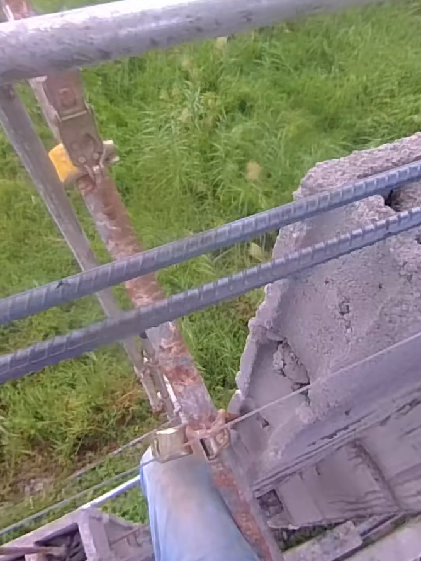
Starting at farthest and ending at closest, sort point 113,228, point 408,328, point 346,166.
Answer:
1. point 113,228
2. point 346,166
3. point 408,328

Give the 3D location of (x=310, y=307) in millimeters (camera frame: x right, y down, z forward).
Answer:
(86, 24, 354)

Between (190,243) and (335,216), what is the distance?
0.418ft

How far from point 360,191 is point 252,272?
3.06 inches

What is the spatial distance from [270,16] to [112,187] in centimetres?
28.0

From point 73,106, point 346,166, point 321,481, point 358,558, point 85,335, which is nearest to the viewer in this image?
point 85,335

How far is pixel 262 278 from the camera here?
183 mm

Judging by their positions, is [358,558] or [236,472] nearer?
[236,472]

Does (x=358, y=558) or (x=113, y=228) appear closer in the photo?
(x=113, y=228)

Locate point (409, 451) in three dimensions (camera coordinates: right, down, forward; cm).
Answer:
(59.3, 51.1, 120.8)

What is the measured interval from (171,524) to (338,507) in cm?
161.3

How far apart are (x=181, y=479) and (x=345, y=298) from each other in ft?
1.70

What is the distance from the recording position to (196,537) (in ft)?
2.03

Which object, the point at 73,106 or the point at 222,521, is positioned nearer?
the point at 73,106

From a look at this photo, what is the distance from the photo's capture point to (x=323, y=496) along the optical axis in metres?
2.04

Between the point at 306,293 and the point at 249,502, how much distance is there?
45.5cm

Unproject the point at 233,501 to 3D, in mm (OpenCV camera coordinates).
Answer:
(37, 352, 642)

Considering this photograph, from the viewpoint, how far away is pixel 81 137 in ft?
1.83

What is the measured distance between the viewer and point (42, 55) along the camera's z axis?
0.40m

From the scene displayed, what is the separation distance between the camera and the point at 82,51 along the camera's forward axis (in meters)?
0.41

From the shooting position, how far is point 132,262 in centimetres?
18.3

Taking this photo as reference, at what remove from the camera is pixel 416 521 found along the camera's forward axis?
4.989ft

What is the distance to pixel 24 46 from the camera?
39.7cm
